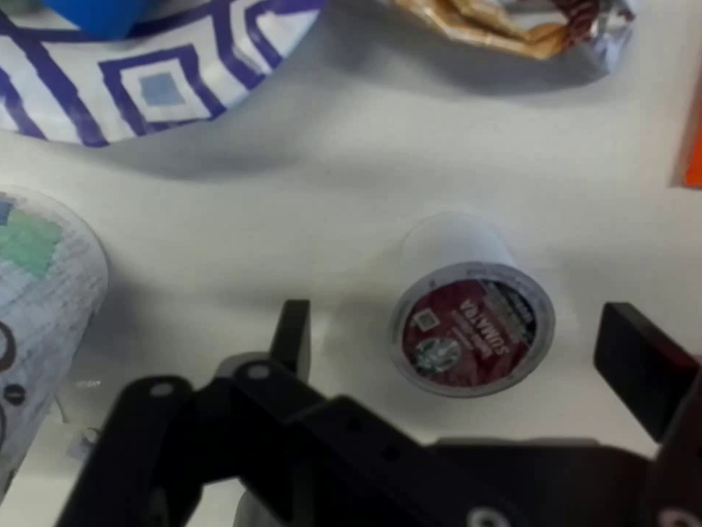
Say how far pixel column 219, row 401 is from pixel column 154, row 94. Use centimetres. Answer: 7.8cm or so.
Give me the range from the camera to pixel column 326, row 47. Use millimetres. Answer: 160mm.
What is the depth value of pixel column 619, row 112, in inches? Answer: Somewhere near 6.6in.
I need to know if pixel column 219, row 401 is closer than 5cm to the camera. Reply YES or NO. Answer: NO
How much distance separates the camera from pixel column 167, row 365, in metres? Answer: Depth: 0.231m.
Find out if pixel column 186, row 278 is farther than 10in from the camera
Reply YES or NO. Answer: NO
